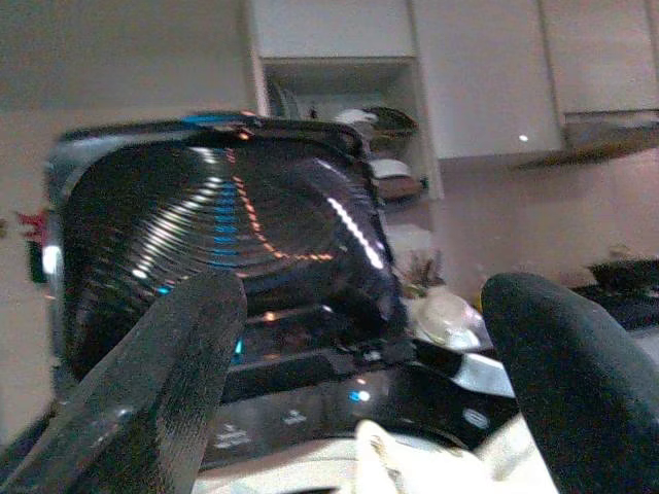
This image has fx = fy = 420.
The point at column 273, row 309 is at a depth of 517 millimetres.
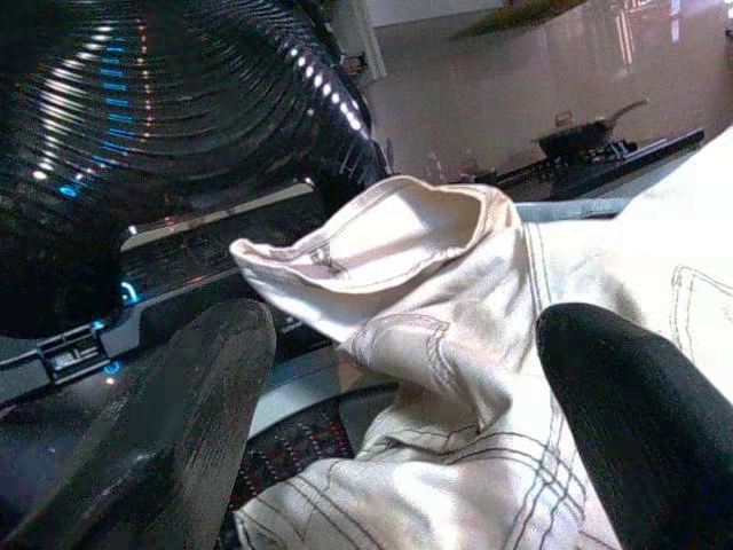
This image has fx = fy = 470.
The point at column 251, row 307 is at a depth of 95 millimetres.
